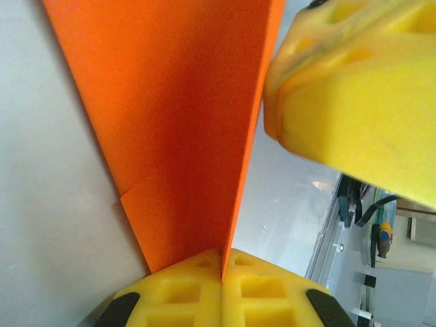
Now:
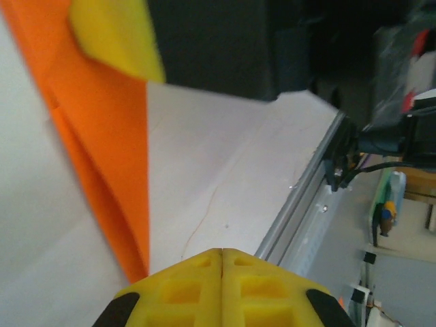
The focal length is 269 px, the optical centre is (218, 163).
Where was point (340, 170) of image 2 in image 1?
[354, 206]
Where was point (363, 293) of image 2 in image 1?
[368, 320]
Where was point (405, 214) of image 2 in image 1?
hidden
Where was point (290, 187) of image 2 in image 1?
[316, 235]
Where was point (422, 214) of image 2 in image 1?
[403, 224]
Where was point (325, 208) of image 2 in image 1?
[341, 248]
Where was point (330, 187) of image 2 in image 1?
[343, 223]
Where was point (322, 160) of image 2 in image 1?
[336, 198]
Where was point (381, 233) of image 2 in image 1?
[379, 254]
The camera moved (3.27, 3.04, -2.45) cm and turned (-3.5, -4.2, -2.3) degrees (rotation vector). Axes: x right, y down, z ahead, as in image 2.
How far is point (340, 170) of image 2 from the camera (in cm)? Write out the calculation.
Same point in image 1: (354, 206)
Lens distortion: small
Without the rotation = (354, 206) rotated by (3.5, 4.2, 2.3) degrees = (377, 197)
Parallax in x = 377 - 340 = 37 px
Pixels from centre = 377 - 218 = 159 px
Depth = (focal length * move right - pixels from centre * move ahead) / parallax = (269 * 3.27 - 159 * (-2.45)) / 37 = (879.63 - (-389.55)) / 37 = 1269.18 / 37 = 34.3 cm
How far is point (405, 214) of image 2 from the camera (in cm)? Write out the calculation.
Same point in image 1: hidden, so can't triangulate
Depth ≈ 230.1 cm
